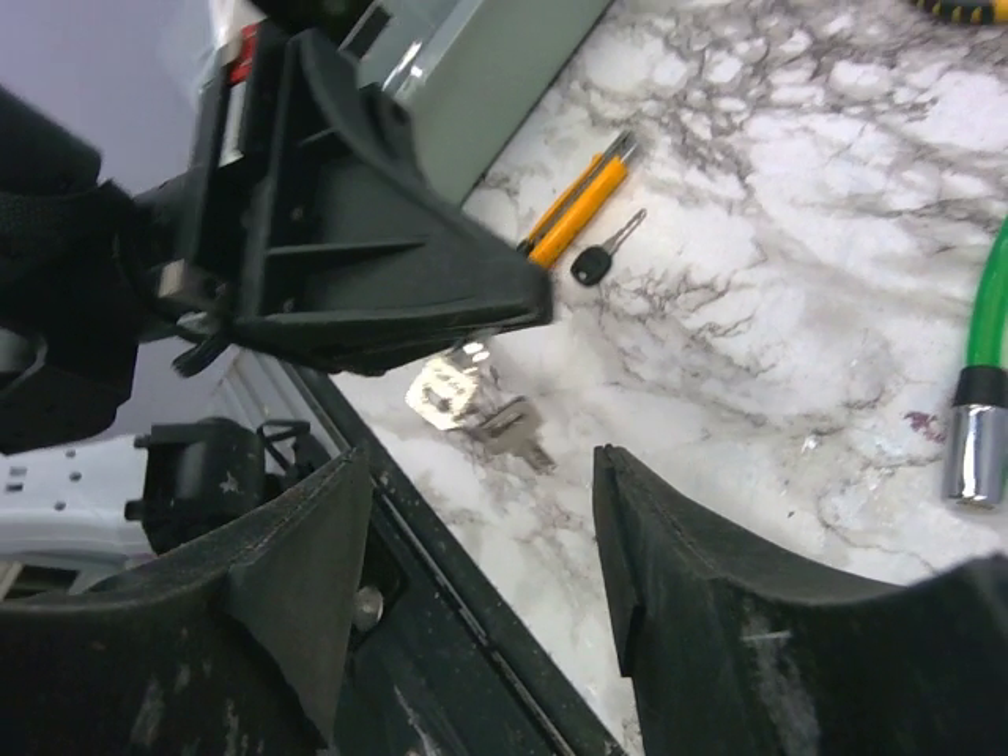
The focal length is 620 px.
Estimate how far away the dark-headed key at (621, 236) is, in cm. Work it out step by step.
Real size ≈ 6.3 cm
Opposite edges: (578, 280), (646, 212)
Apparent size = √((646 - 578)² + (280 - 212)²) = 96 px
Distance = focal length × real size / apparent size = 620 × 6.3 / 96 = 40.7 cm
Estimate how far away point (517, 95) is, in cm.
49.7
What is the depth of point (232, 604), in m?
0.074
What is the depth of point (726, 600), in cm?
6.1
